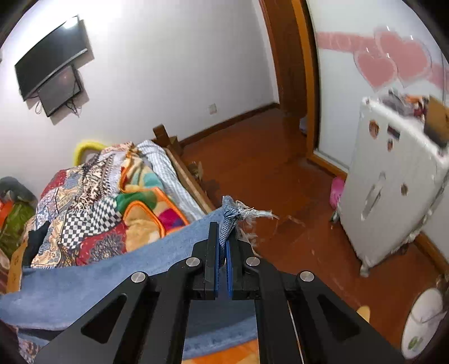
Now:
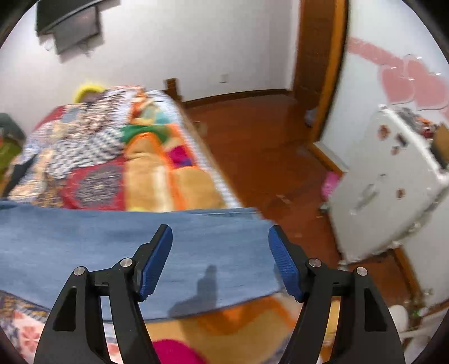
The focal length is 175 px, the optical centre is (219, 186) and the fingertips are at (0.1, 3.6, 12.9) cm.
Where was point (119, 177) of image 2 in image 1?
[121, 247]
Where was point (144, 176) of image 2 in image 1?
[141, 243]
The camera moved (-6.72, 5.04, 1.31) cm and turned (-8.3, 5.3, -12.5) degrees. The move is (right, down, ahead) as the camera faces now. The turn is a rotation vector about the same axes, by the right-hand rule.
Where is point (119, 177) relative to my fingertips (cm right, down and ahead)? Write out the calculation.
Same point in image 1: (121, 247)
Lens distortion: too large to triangulate
Depth ~ 29.7 cm
Right of the camera ~ -19.2 cm
Down from the camera ~ -1.7 cm
Offset = (right, down, depth) - fingertips = (-19.2, -1.7, 29.7) - (0.1, 3.6, 12.9) = (-19.3, -5.3, 16.8) cm
Between the fingers? no
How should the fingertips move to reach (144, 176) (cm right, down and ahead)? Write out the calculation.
Same point in image 1: (141, 243)
Lens distortion: too large to triangulate
Depth ~ 29.1 cm
Right of the camera ~ -13.3 cm
Down from the camera ~ -1.9 cm
Offset = (right, down, depth) - fingertips = (-13.3, -1.9, 29.1) - (0.1, 3.6, 12.9) = (-13.4, -5.5, 16.2) cm
Between the fingers? no
